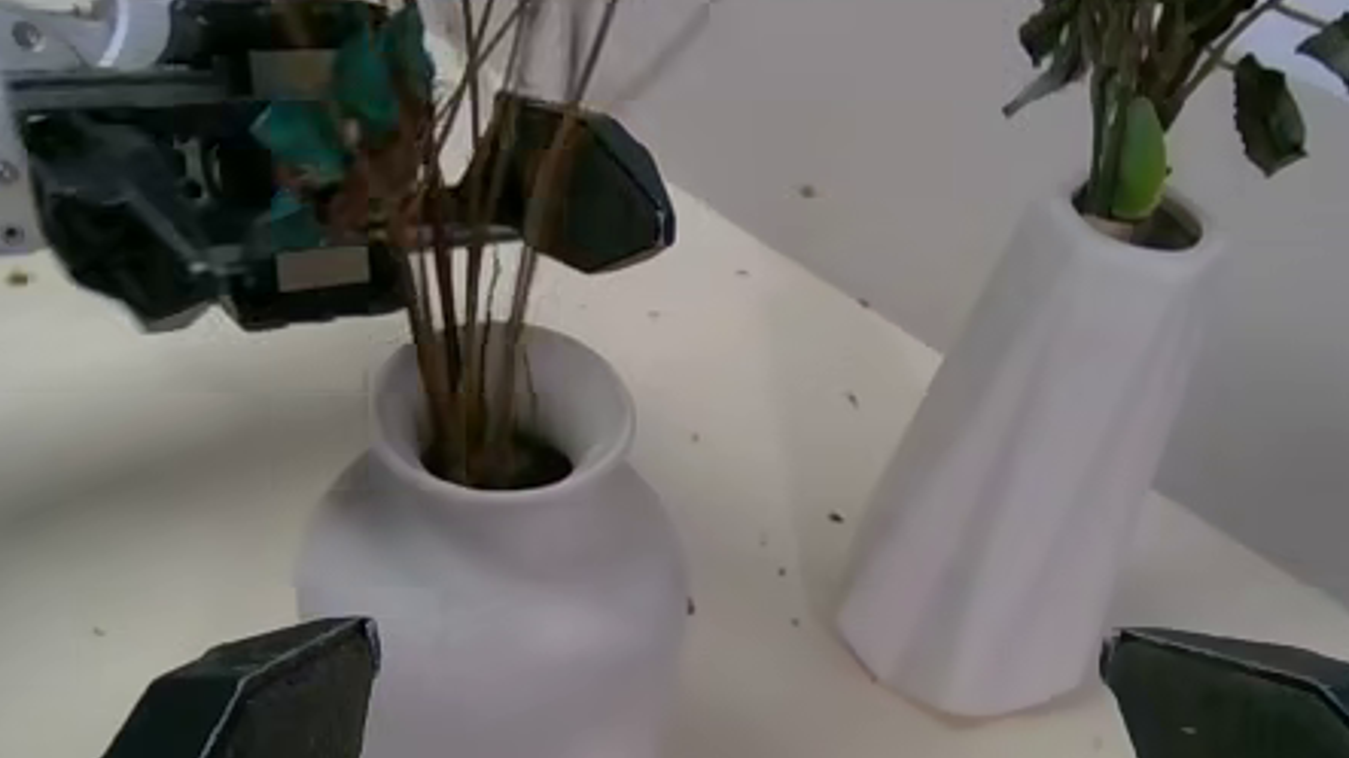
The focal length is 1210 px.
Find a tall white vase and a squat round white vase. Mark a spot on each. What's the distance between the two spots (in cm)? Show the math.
Tall white vase: pixel (997, 525), depth ≈ 31.3 cm
Squat round white vase: pixel (528, 613), depth ≈ 21.2 cm
Gap in the image plane ≈ 11.4 cm
Depth gap = 31.3 - 21.2 = 10.1 cm
Straight-line distance = √(gap in the image plane² + depth gap²) = √(11.4² + 10.1²) = 15.2 cm
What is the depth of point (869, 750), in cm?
34.4
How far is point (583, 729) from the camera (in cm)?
23.3
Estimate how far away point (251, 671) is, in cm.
8.1
